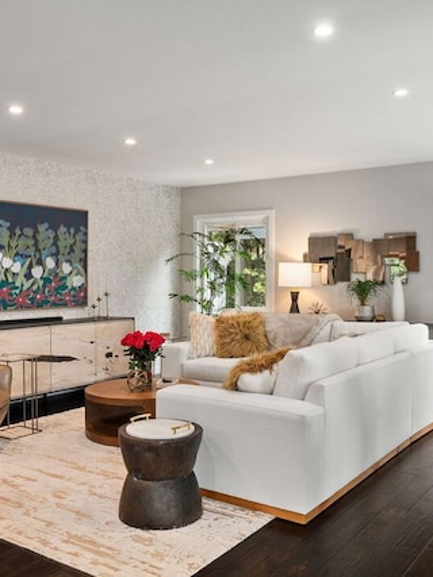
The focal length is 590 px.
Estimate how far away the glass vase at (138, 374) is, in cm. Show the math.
Opposite edges: (144, 361), (144, 391)
True size ≈ 23.3 cm
Apparent size = 391 − 361 = 30 px
Depth = focal length × true size ÷ apparent size = 590 × 23.3 ÷ 30 = 458.2 cm
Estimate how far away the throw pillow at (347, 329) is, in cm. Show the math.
Opposite edges: (330, 339), (360, 334)
True size ≈ 28.6 cm
Apparent size = √((360 − 330)² + (339 − 334)²) = 30 px
Depth = focal length × true size ÷ apparent size = 590 × 28.6 ÷ 30 = 562.5 cm
